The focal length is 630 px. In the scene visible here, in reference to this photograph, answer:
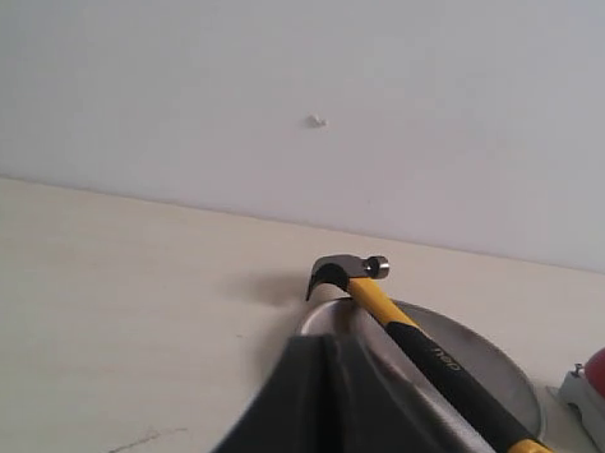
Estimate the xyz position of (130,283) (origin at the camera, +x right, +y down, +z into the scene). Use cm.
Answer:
(-14.6, 4.9, 54.1)

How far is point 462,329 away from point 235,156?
0.966ft

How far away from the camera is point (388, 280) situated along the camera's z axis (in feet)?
2.172

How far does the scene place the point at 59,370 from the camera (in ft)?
1.399

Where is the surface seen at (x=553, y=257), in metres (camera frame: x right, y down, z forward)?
(0.322, 0.039, 0.802)

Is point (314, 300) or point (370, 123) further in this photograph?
point (370, 123)

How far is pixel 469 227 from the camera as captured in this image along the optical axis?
76.2 cm

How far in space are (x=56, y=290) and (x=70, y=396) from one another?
122mm

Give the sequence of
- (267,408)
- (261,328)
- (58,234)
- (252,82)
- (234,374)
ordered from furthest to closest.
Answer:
(252,82), (58,234), (261,328), (234,374), (267,408)

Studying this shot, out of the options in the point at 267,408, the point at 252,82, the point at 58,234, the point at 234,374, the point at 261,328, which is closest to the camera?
the point at 267,408

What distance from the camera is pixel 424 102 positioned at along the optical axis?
0.665 metres

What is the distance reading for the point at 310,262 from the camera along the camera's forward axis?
65.6 cm

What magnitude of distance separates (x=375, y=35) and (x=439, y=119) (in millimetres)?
121

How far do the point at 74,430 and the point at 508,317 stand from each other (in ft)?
1.456

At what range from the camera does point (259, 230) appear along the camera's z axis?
695 millimetres

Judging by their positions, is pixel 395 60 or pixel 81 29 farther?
pixel 395 60

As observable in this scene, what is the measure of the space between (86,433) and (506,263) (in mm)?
560

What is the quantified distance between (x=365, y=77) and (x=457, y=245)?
255 millimetres

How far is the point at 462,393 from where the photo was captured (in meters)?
0.445

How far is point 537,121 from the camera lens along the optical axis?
697mm

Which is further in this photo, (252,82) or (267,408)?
(252,82)

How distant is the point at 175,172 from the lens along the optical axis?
26.67 inches

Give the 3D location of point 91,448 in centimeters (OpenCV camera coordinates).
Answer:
(-12.3, 12.9, 37.5)
